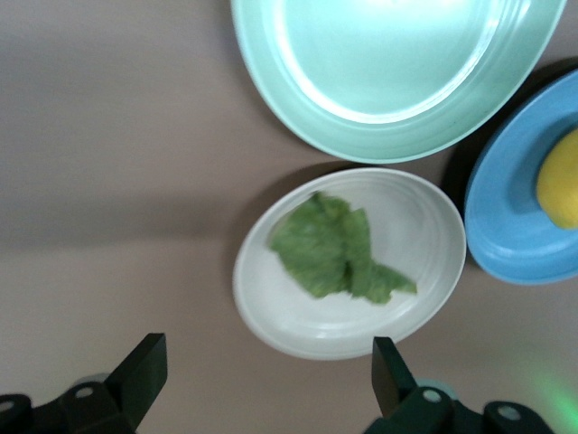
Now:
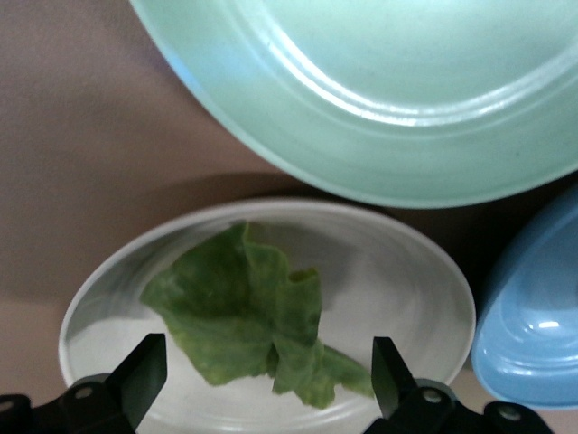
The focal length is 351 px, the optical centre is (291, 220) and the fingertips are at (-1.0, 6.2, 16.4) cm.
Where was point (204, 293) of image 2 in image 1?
[304, 235]
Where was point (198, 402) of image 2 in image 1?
[306, 315]
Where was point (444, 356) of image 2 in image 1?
[454, 258]
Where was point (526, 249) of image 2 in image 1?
[475, 175]
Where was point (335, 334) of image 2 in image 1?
[384, 254]
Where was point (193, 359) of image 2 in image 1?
[301, 282]
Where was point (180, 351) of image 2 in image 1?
[293, 279]
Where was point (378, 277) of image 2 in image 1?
[401, 211]
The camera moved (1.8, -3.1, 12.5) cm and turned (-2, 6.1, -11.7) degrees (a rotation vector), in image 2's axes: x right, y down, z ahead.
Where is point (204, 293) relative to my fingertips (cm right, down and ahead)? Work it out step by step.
In image 1: (304, 235)
Lens distortion: small
Corrected for the turn = (304, 235) rotated by (2, -6.1, 11.7) degrees = (265, 221)
Shift in y = 221 - 293 = -72 px
Pixels from centre = 221 - 220 = 1 px
Depth = (focal length * move down - pixels from centre * move ahead) / shift = (351 * (-3.1) - 1 * 12.5) / (-72) = (-1088.1 - 12.5) / (-72) = -1100.6 / (-72) = 15.3 cm
Right of the camera = (x - centre x) * depth / focal length = (204 - 291) * 15.3 / 351 = -3.8 cm
Down from the camera = (y - centre y) * depth / focal length = (293 - 220) * 15.3 / 351 = 3.2 cm
Offset = (right, down, depth) - fingertips = (-3.8, 3.2, 15.3) - (-1.0, 6.2, 16.4) = (-2.8, -3.0, -1.1) cm
Between the fingers? no
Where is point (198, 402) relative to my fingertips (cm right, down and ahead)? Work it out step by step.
In image 1: (306, 315)
Lens distortion: small
Corrected for the turn = (306, 315) rotated by (2, -6.1, 11.7) degrees = (251, 300)
Shift in y = 300 - 402 = -102 px
Pixels from centre = 300 - 220 = 80 px
Depth = (focal length * move down - pixels from centre * move ahead) / shift = (351 * (-3.1) - 80 * 12.5) / (-102) = (-1088.1 - 1000) / (-102) = -2088.1 / (-102) = 20.5 cm
Right of the camera = (x - centre x) * depth / focal length = (198 - 291) * 20.5 / 351 = -5.4 cm
Down from the camera = (y - centre y) * depth / focal length = (402 - 220) * 20.5 / 351 = 10.6 cm
Offset = (right, down, depth) - fingertips = (-5.4, 10.6, 20.5) - (-1.0, 6.2, 16.4) = (-4.4, 4.4, 4.1) cm
Between the fingers? no
